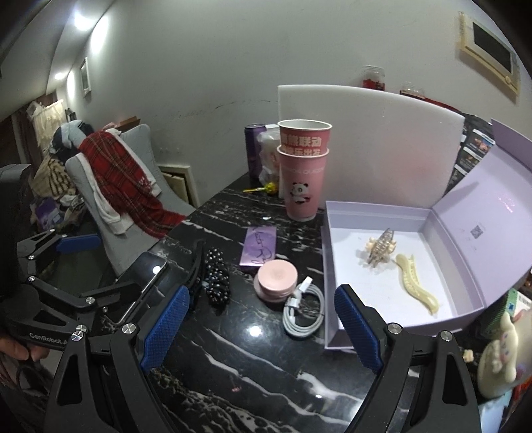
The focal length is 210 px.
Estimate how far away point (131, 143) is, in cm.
75.2
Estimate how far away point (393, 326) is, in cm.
6.8
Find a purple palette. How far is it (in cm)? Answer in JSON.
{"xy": [261, 246], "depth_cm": 31.7}
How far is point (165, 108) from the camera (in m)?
0.78
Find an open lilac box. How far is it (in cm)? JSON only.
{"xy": [394, 317], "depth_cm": 20.9}
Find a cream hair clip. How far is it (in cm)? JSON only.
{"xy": [416, 286], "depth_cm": 21.8}
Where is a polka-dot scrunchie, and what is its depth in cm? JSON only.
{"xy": [216, 276], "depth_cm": 27.0}
